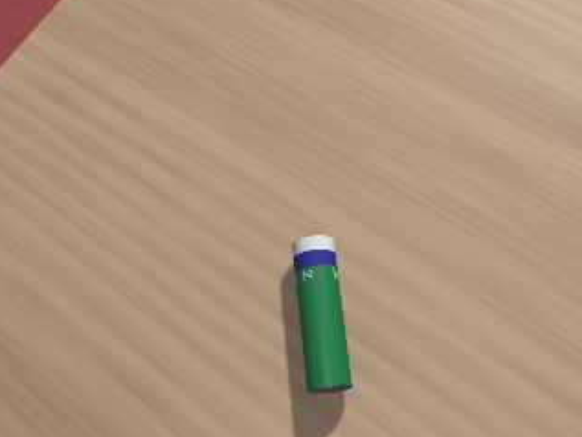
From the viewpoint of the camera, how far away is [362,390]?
0.210 m

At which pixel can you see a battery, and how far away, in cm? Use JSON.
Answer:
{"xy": [322, 314], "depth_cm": 20.7}

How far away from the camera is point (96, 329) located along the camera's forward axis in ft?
0.763

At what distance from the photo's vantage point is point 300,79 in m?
0.257

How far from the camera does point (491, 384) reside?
204 mm

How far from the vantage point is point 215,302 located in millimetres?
229

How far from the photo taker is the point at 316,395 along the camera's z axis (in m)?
0.212

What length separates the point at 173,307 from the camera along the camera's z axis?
231 millimetres

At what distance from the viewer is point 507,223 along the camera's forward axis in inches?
8.77
